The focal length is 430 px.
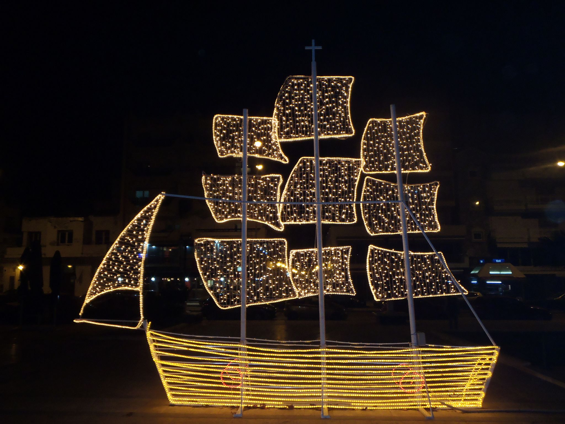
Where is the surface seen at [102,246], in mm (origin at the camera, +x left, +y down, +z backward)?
(12181, 2305, -29016)

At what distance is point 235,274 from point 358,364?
4138 millimetres

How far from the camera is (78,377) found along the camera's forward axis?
296 inches

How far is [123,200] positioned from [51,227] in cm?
520

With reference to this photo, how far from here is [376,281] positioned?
20.0ft

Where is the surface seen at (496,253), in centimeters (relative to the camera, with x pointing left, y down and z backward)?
(-1426, 279, -2862)

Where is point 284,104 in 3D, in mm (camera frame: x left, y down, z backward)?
(-35, -1599, -6363)

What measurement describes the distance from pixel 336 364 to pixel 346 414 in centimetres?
430

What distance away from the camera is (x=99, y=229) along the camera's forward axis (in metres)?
29.3

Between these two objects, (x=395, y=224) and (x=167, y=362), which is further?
(x=395, y=224)

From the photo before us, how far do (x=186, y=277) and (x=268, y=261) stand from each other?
22241 mm

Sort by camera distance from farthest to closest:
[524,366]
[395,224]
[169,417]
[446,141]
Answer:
[446,141], [524,366], [395,224], [169,417]

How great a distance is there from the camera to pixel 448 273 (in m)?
5.77

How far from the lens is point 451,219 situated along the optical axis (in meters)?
28.7

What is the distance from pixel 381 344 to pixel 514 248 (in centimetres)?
2691

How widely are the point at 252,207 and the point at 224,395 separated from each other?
8.33 ft

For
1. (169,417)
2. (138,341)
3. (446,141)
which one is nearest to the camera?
(169,417)

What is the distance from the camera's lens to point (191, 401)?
18.0 ft

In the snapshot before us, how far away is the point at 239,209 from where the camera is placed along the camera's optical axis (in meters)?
6.32

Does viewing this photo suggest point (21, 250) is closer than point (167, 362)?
No

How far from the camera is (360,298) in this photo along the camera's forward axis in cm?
2431

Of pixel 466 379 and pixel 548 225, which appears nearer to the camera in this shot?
pixel 466 379

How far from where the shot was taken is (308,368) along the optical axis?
8.50 m
